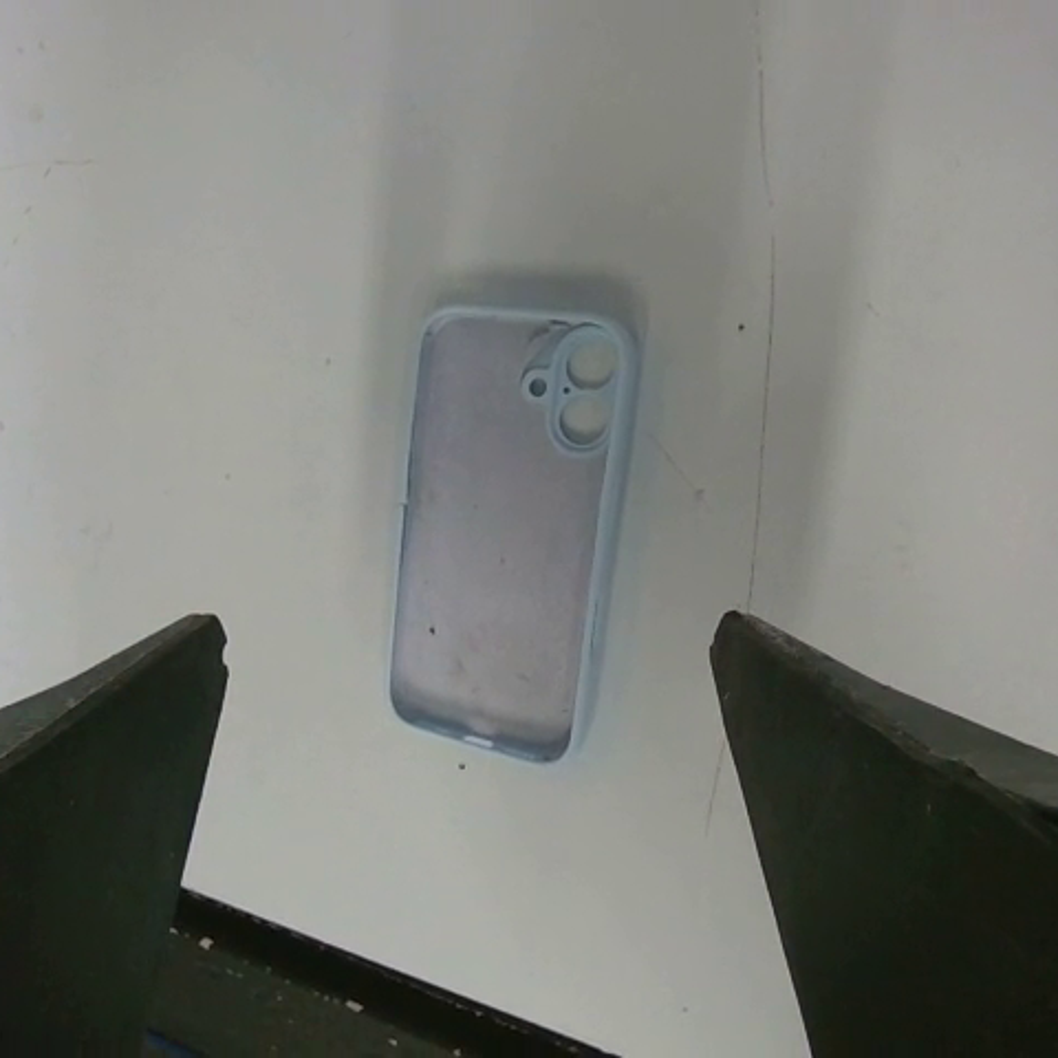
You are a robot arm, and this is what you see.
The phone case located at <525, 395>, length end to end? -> 15.1 centimeters.
